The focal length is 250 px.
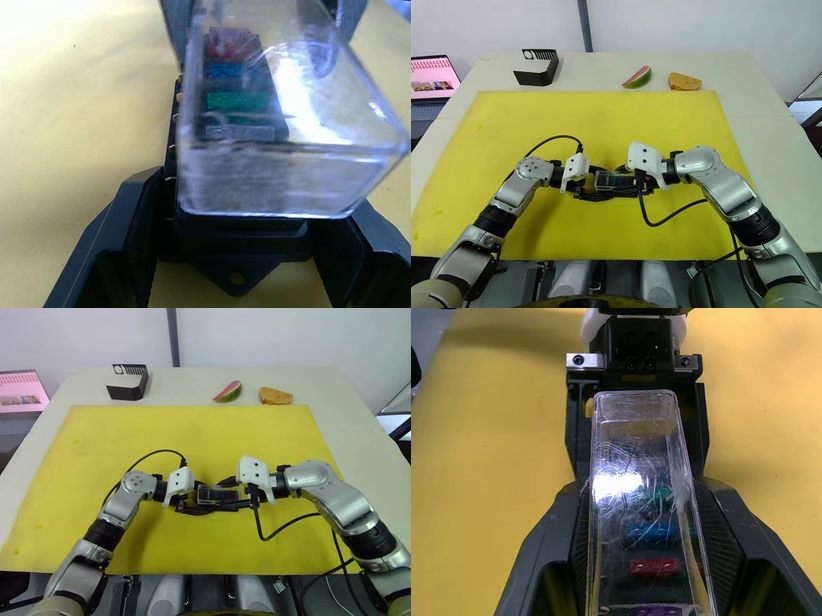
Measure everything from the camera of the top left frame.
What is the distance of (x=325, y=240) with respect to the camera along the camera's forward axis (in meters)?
0.072

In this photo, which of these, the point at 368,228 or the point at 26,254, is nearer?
the point at 368,228

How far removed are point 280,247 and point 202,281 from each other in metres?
0.029

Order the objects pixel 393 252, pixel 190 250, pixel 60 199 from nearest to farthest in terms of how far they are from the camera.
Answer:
pixel 393 252 → pixel 190 250 → pixel 60 199

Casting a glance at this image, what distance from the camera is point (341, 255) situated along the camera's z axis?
0.218 feet

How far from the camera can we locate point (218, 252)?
7.8cm

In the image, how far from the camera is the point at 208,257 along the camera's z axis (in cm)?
7.9

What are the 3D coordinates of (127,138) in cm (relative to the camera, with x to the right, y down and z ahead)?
(-3.9, -0.7, 12.8)

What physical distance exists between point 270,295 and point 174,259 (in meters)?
0.035

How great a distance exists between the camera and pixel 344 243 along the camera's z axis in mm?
65

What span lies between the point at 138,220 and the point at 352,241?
5.4 centimetres

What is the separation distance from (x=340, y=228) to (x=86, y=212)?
91 millimetres

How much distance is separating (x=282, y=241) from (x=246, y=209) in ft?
0.072

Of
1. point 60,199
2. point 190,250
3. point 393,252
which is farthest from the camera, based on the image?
point 60,199

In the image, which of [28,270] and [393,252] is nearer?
[393,252]

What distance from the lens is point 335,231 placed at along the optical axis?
0.068m

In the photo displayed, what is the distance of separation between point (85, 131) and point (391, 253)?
0.135 metres

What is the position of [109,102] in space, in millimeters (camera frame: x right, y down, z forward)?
(-56, -30, 148)

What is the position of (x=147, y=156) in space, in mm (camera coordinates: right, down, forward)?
(-27, 2, 120)

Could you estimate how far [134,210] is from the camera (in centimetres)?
6.5

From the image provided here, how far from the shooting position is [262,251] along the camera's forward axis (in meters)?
0.079

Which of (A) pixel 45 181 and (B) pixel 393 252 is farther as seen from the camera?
(A) pixel 45 181

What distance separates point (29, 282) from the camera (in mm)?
86
